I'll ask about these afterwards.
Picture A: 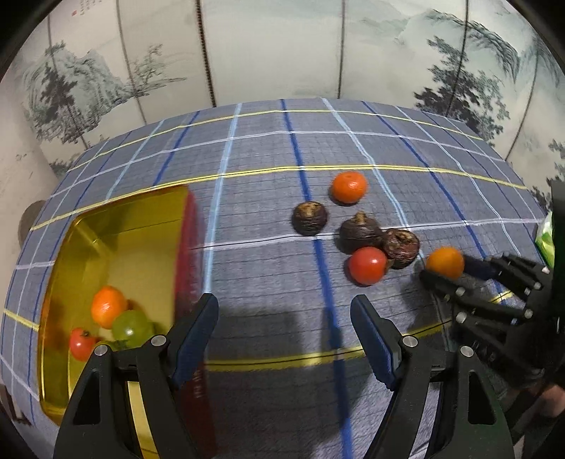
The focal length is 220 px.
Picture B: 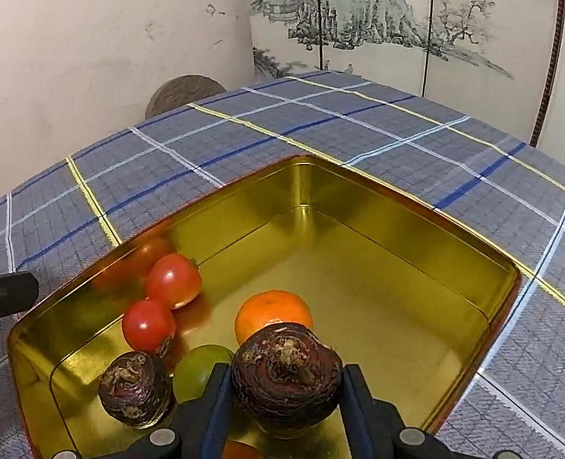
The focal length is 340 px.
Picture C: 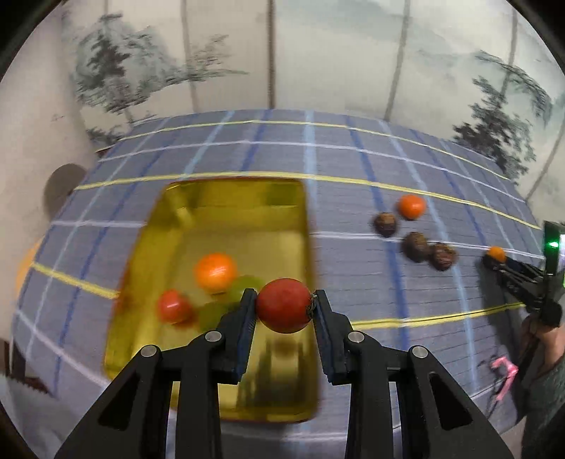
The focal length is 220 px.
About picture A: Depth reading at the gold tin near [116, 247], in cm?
20.2
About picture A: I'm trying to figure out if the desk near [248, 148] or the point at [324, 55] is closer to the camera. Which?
desk near [248, 148]
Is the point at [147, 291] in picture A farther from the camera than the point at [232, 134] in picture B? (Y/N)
N
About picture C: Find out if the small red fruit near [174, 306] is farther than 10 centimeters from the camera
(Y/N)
Y
